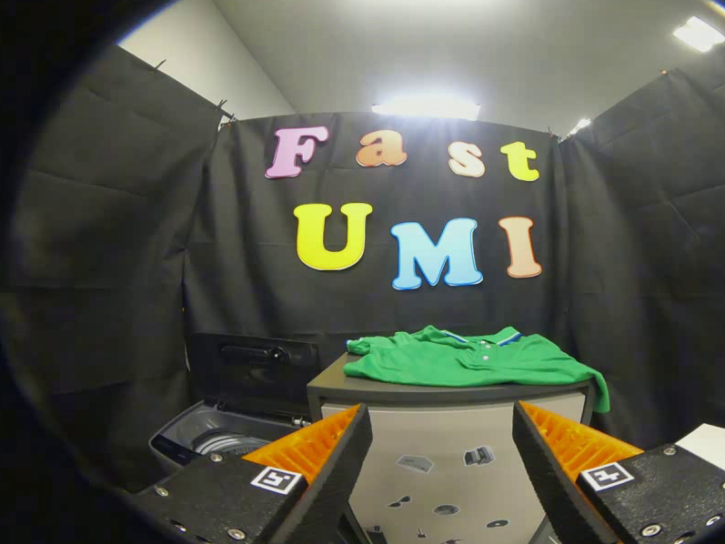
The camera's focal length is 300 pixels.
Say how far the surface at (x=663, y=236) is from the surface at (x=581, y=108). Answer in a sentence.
The distance is about 255.0 cm.
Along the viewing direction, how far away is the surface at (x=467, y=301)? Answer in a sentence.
It's about 108.5 cm away.
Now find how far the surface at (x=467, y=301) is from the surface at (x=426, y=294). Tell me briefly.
approx 16.2 cm
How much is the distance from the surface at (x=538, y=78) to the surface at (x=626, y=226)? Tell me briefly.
~216.3 cm
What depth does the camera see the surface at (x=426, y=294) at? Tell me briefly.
Somewhere near 111.7 cm.
